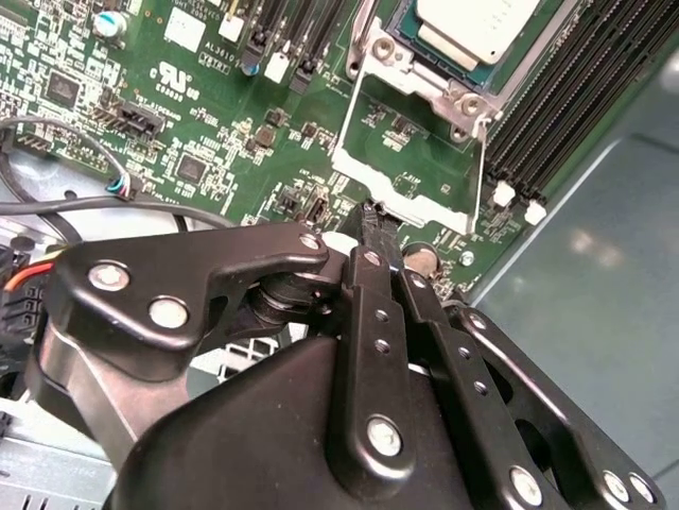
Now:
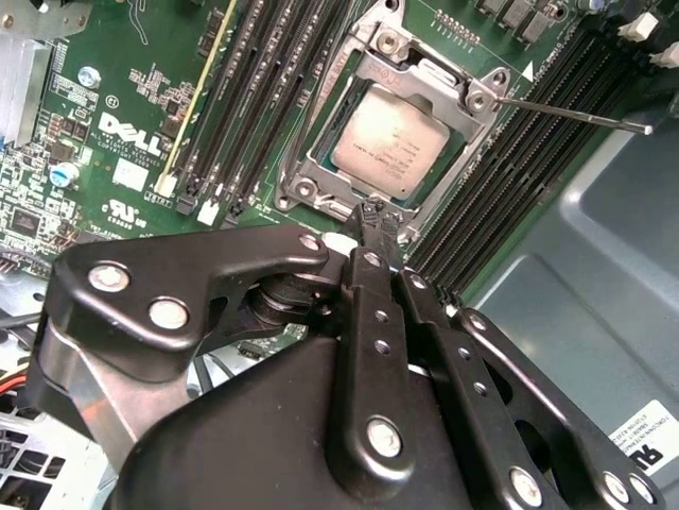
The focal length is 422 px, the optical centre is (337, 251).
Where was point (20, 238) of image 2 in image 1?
[56, 110]
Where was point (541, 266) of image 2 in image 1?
[643, 143]
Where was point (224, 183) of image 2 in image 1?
[292, 40]
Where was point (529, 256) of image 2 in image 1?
[626, 139]
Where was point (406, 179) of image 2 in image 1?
[498, 38]
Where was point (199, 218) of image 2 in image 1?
[267, 73]
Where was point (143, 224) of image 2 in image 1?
[196, 95]
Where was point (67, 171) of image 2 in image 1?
[114, 18]
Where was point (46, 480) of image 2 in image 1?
hidden
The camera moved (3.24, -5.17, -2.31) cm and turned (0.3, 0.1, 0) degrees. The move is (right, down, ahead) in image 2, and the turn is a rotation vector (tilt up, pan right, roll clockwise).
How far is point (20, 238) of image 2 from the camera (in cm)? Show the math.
Match in image 1: (56, 110)
Lens distortion: small
With the camera's turn undone = (56, 110) rotated by (-0.3, -0.1, 0) degrees = (55, 112)
Shift in y = 112 - 238 = -126 px
Pixels from centre = 112 - 251 = -139 px
Depth = (focal length * move down - pixels from centre * move ahead) / shift = (422 * (-5.17) - (-139) * (-2.31)) / (-126) = (-2181.74 - 321.09) / (-126) = -2502.83 / (-126) = 19.9 cm
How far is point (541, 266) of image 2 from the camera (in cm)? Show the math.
Match in image 1: (643, 143)
Lens distortion: small
With the camera's turn undone = (643, 143) rotated by (-0.3, -0.1, 0) degrees = (641, 145)
Shift in y = 145 - 266 = -121 px
Pixels from centre = 145 - 251 = -106 px
Depth = (focal length * move down - pixels from centre * move ahead) / shift = (422 * (-5.17) - (-106) * (-2.31)) / (-121) = (-2181.74 - 244.86) / (-121) = -2426.6 / (-121) = 20.1 cm
